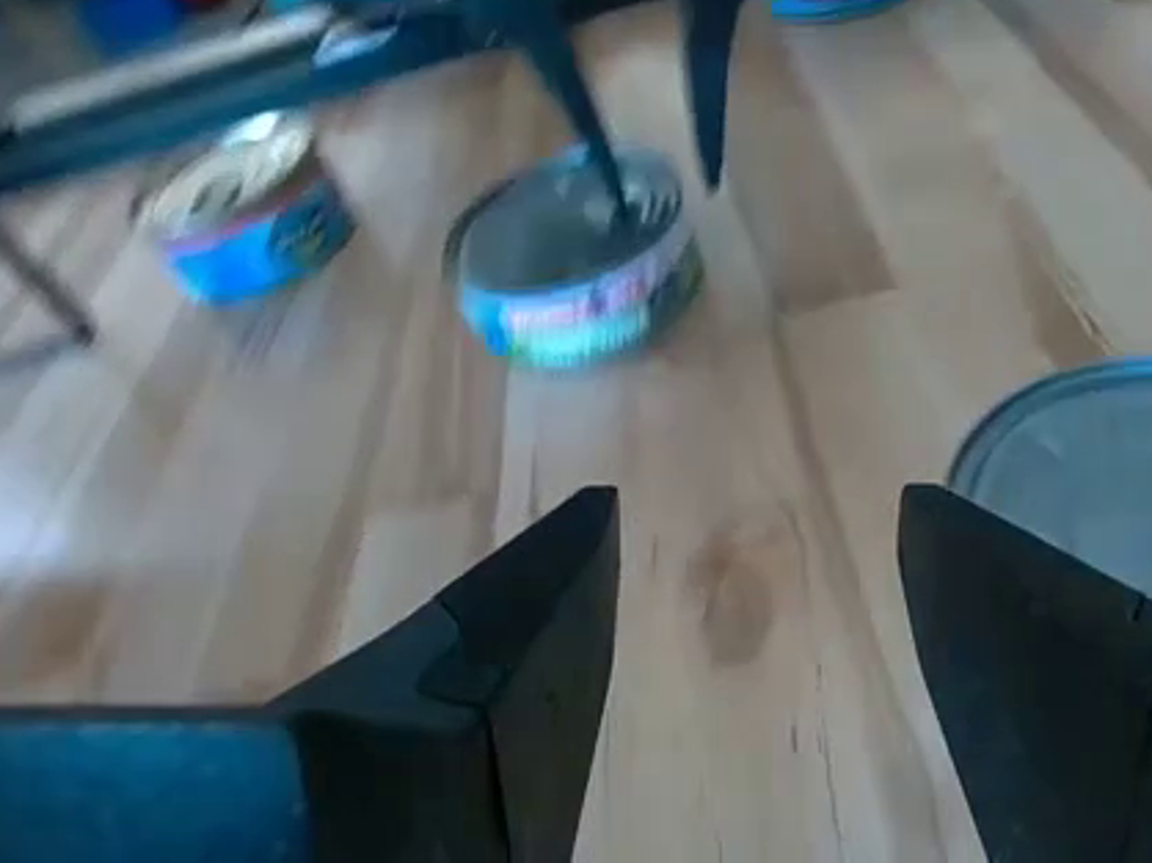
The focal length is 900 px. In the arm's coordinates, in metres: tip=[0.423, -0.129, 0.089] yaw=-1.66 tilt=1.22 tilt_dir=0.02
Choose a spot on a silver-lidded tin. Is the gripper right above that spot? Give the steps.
Silver-lidded tin: pixel (577, 274)
Spot straight below the gripper: (880, 843)
Error right in the image ≈ -0.067 m
Error up in the image ≈ 0.167 m
Image right, in the arm's axes = (cos(yaw), sin(yaw)) = (cos(-1.66), sin(-1.66)) = (-0.089, -0.996)
Image up, in the arm's axes = (-sin(yaw), cos(yaw)) = (0.996, -0.089)
Move = error right × image right + error up × image up = -0.067 × (-0.089, -0.996) + 0.167 × (0.996, -0.089) = (0.172, 0.052) m
Goal = tip + move = (0.423, -0.129) + (0.172, 0.052) = (0.595, -0.077) m
Distance to move = √(0.172² + 0.052²) = 0.180 m
Lined up (within 0.02 m)? 0.180 ≥ 0.02, so no
